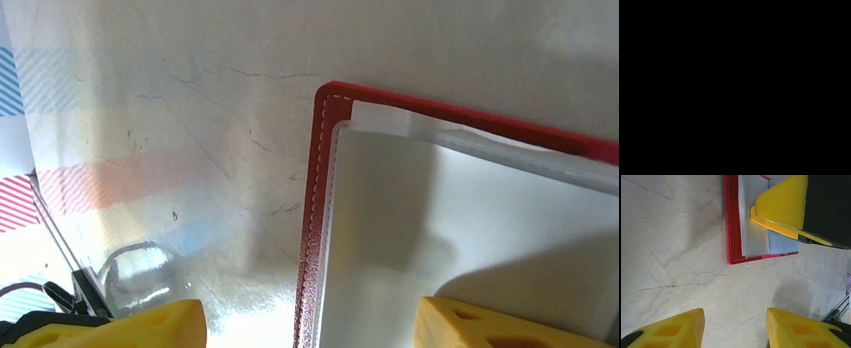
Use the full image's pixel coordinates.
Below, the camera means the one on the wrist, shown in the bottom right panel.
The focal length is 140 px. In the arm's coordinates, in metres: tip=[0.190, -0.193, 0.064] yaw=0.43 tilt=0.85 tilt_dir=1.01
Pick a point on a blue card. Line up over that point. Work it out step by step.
Blue card: at (784, 243)
Going straight down, the gripper lands at: (697, 299)
Offset right in the picture ≈ 0.129 m
Offset up in the picture ≈ 0.058 m
Picture right, in the arm's axes = (cos(yaw), sin(yaw)) = (cos(0.43), sin(0.43)) = (0.909, 0.417)
Picture up, in the arm's axes = (-sin(yaw), cos(yaw)) = (-0.417, 0.909)
Move = offset right × picture right + offset up × picture up = 0.129 × (0.909, 0.417) + 0.058 × (-0.417, 0.909) = (0.093, 0.107) m
Goal = tip + move = (0.190, -0.193) + (0.093, 0.107) = (0.283, -0.086) m
Distance to move = √(0.093² + 0.107²) = 0.142 m
Already lined up (within 0.02 m)? 0.142 ≥ 0.02, so no
